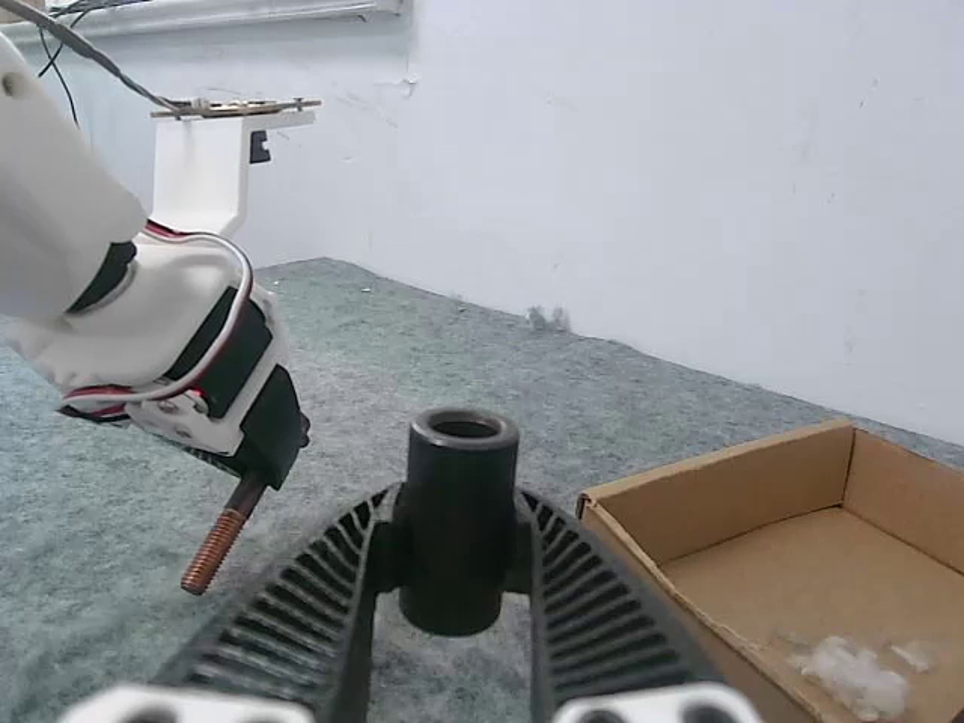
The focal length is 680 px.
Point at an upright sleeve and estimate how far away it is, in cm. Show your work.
Pixel: (460, 454)
Edge pixels: (399, 519), (514, 525)
Apparent size = sqrt((514 - 399)^2 + (525 - 519)^2) = 115 px
Real size ≈ 1.9 cm
Distance from the camera = focal length * real size / apparent size = 680 * 1.9 / 115 = 11.2 cm
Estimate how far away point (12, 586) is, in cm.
24.0
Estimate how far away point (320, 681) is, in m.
0.08
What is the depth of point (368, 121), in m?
0.70
